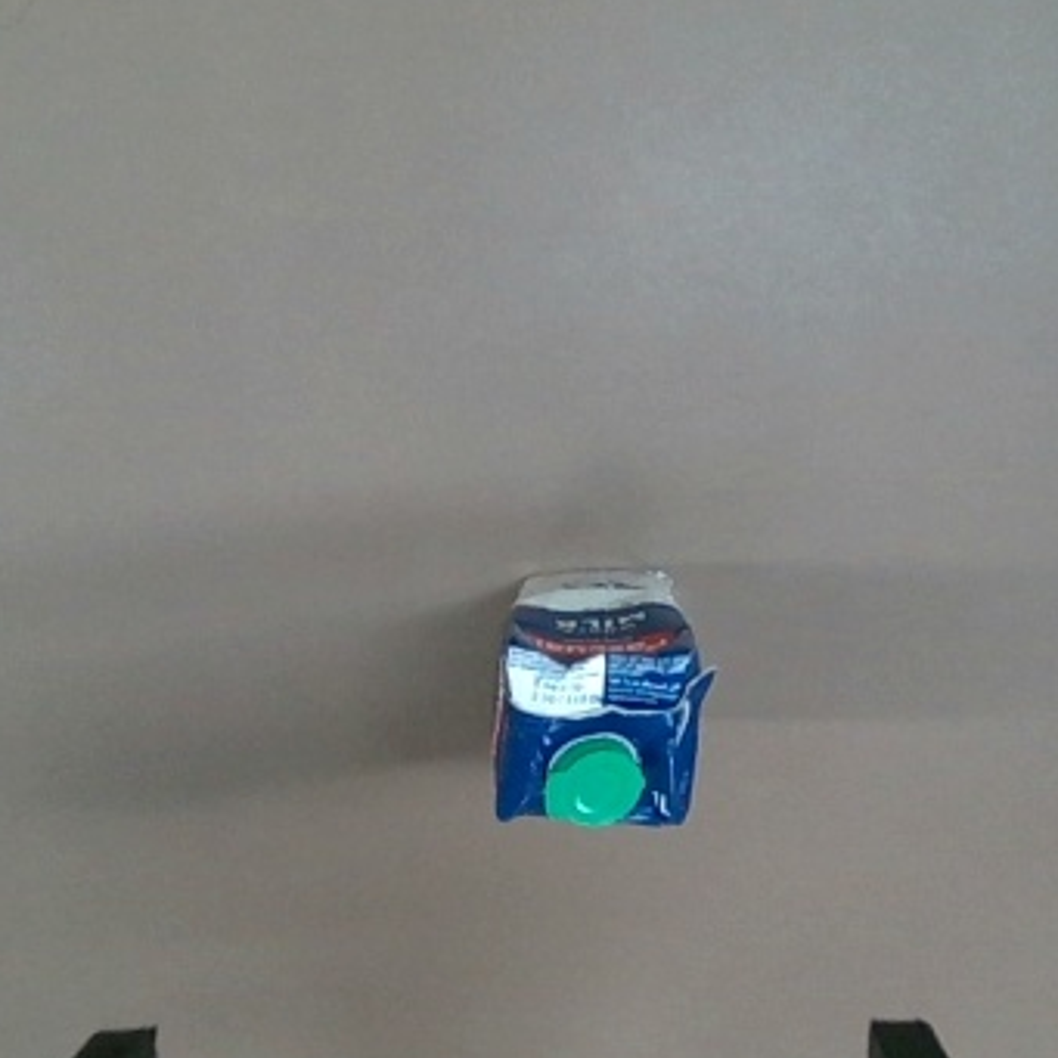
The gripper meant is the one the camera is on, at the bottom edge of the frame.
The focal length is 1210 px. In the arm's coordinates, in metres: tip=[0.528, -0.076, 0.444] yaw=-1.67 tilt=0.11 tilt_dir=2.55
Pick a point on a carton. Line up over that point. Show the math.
Carton: pixel (600, 705)
Going straight down, the gripper lands at: (609, 538)
Gap right in the picture ~ 0.002 m
Gap up in the picture ~ -0.026 m
Picture right, in the arm's axes = (cos(yaw), sin(yaw)) = (cos(-1.67), sin(-1.67)) = (-0.099, -0.995)
Picture up, in the arm's axes = (-sin(yaw), cos(yaw)) = (0.995, -0.099)
Move = gap right * picture right + gap up * picture up = 0.002 * (-0.099, -0.995) + (-0.026) * (0.995, -0.099) = (-0.026, 0.001) m
New position = tip + move = (0.528, -0.076) + (-0.026, 0.001) = (0.502, -0.075) m
Length of the move = sqrt((-0.026)**2 + 0.001**2) = 0.026 m
Lined up already (within 0.02 m)? 0.026 >= 0.02, so no
